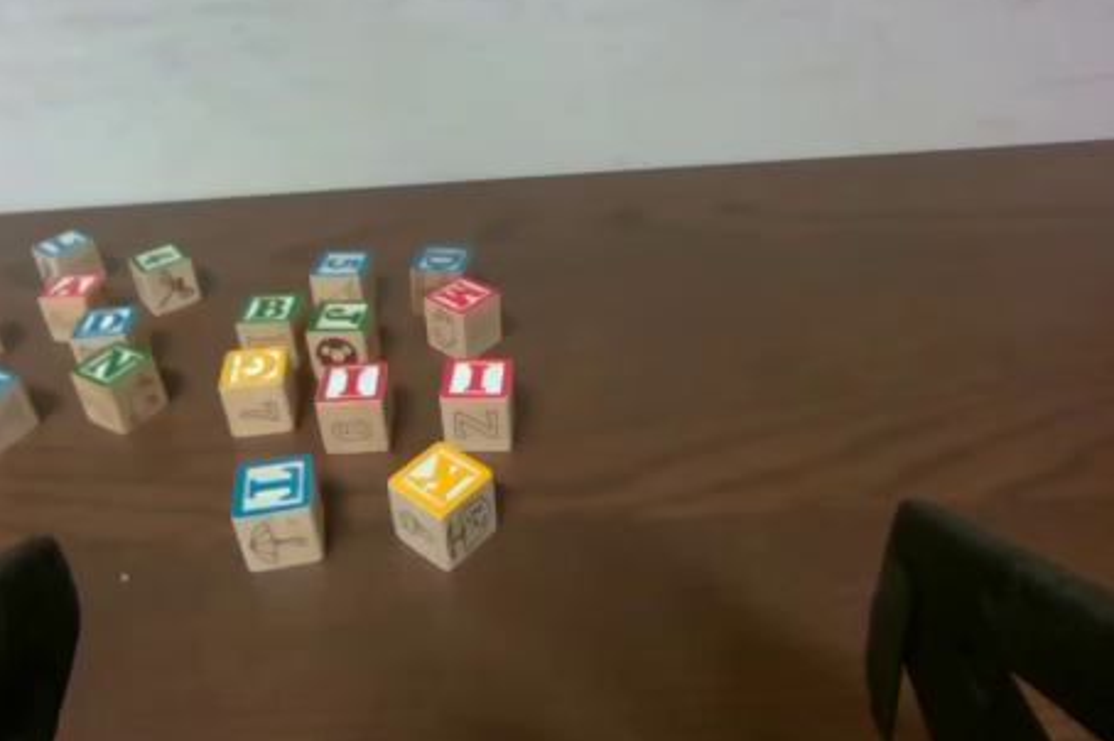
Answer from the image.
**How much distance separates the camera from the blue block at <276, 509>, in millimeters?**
297

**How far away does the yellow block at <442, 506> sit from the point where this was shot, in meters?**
0.291

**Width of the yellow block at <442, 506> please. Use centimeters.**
4.3

